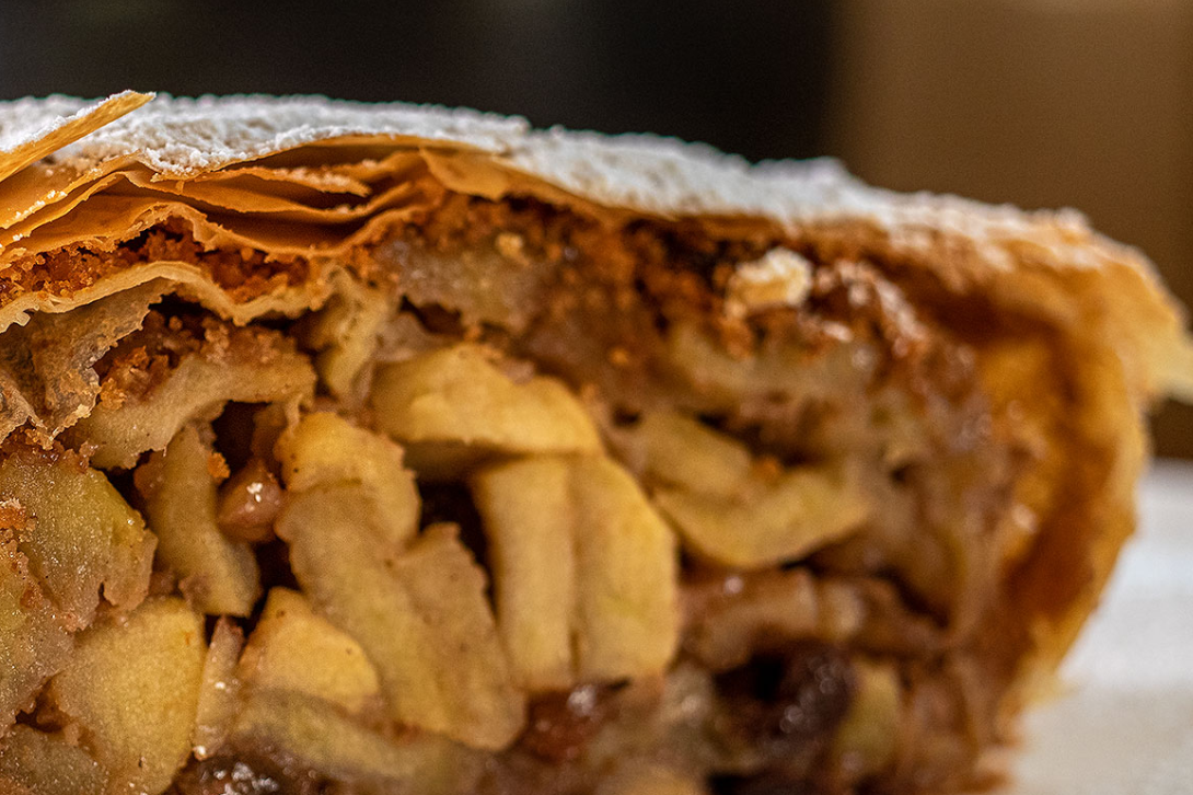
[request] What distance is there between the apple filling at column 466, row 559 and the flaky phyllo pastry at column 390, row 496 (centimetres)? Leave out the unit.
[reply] 0.8
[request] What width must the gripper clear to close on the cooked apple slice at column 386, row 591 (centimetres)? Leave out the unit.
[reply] 1.1
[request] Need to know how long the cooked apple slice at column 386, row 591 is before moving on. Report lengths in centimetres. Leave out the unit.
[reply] 2.7
